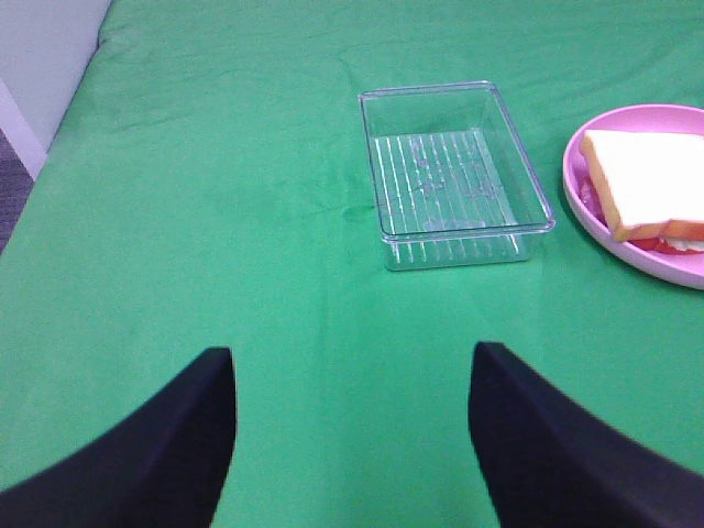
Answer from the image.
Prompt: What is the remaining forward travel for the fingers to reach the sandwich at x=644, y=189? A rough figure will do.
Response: About 12 in

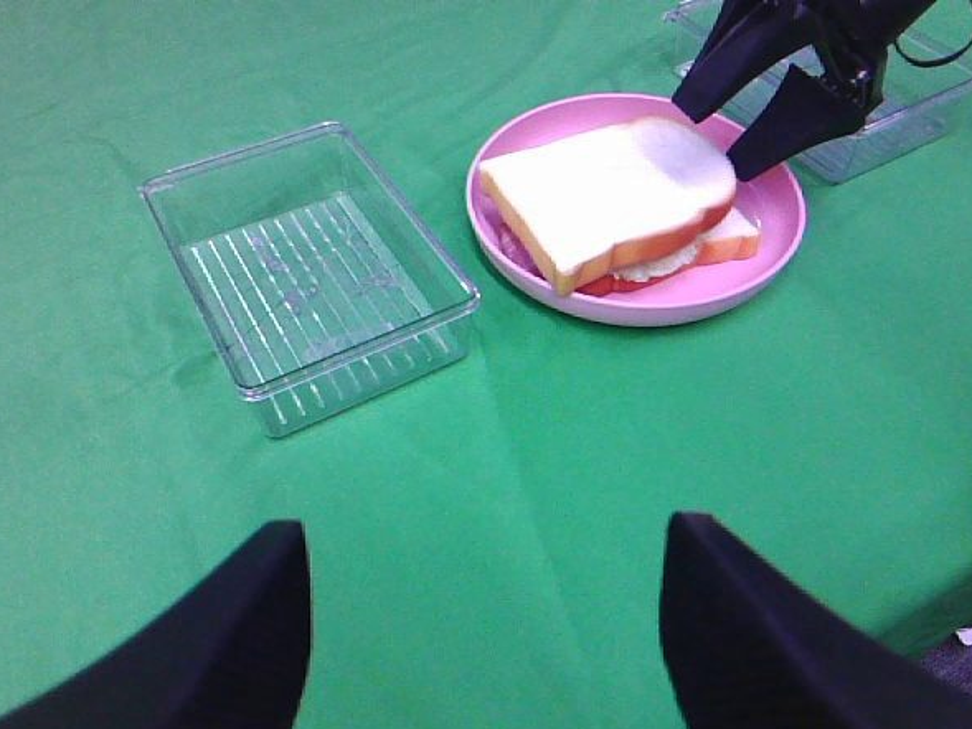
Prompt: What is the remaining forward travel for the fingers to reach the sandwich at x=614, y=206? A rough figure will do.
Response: About 15 in

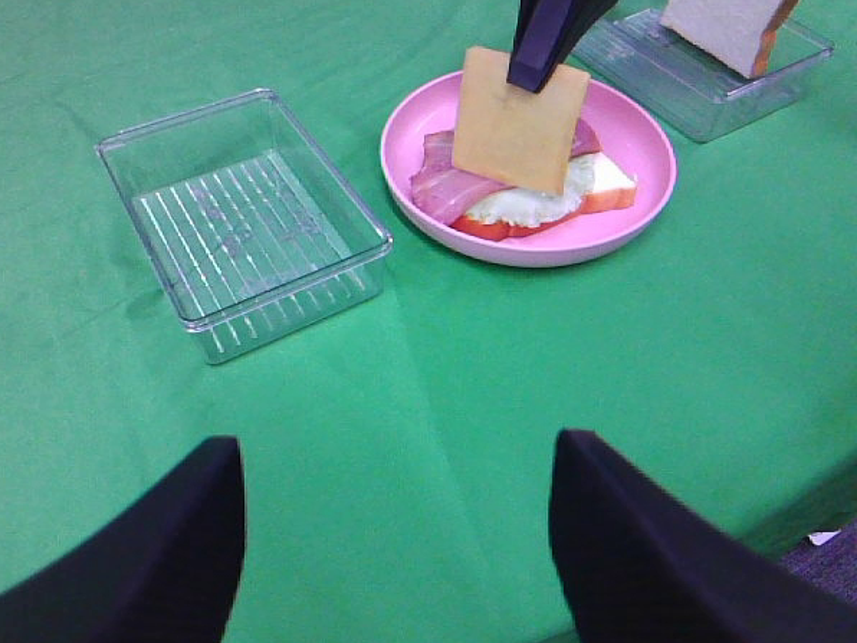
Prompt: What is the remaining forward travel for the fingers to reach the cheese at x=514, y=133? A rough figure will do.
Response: About 14 in

